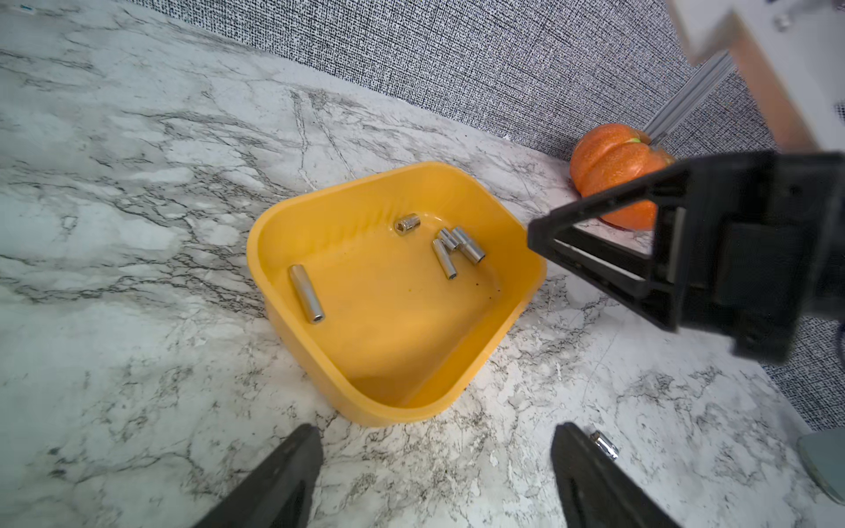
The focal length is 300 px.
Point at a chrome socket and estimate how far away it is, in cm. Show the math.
Pixel: (471, 250)
Opposite edges: (452, 230), (481, 260)
Apparent span = √((481 − 452)² + (260 − 230)²) = 42 px
True span ≈ 4.3 cm
Distance from the camera = focal length × true span ÷ apparent span = 300 × 4.3 ÷ 42 = 30.7 cm
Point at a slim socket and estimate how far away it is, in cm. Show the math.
Pixel: (306, 294)
Opposite edges: (294, 265), (318, 322)
Apparent span = √((318 − 294)² + (322 − 265)²) = 62 px
True span ≈ 4.6 cm
Distance from the camera = focal length × true span ÷ apparent span = 300 × 4.6 ÷ 62 = 22.3 cm
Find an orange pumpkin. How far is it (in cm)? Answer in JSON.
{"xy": [614, 156], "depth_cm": 48.5}
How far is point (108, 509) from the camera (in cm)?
13.2
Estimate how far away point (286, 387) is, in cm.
18.7
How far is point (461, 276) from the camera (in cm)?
30.6
